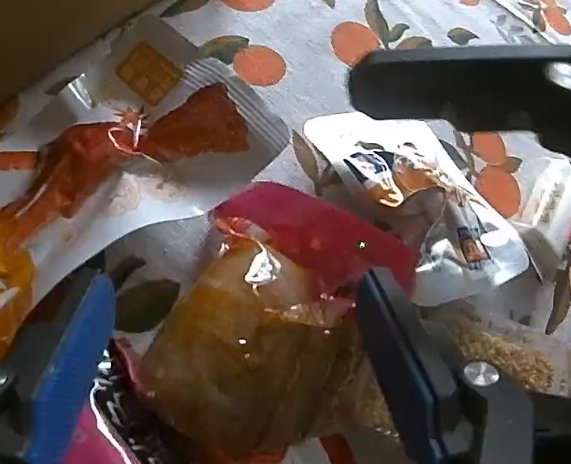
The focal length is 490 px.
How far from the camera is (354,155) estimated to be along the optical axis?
0.155 meters

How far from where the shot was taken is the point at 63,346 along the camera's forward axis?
0.083m

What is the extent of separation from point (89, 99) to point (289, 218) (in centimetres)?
8.4

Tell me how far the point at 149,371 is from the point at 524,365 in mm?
113

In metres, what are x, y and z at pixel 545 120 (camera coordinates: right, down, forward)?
(0.054, -0.021, 0.087)

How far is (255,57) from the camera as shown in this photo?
191 mm

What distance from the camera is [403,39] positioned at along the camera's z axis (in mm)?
219

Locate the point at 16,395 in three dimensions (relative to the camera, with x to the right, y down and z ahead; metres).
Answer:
(-0.043, 0.029, 0.068)

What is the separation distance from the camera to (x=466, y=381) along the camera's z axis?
8.0 cm

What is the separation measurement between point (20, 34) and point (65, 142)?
3.9cm

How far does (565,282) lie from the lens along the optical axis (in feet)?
0.643

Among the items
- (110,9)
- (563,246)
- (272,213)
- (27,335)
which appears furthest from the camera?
(563,246)

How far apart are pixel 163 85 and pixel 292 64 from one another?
0.209ft

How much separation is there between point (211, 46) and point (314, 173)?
70mm

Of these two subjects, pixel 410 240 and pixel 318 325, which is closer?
pixel 318 325

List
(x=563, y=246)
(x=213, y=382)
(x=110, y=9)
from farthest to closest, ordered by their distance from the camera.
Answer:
(x=563, y=246) → (x=110, y=9) → (x=213, y=382)

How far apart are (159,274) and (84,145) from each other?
0.151 ft

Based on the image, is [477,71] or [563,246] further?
[563,246]

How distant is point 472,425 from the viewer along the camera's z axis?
0.074 metres

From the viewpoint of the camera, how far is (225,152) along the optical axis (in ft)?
0.486

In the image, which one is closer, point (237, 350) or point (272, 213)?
point (237, 350)

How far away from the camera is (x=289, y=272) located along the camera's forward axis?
123 mm

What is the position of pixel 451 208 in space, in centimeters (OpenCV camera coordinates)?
(5.5, -0.7, 15.5)
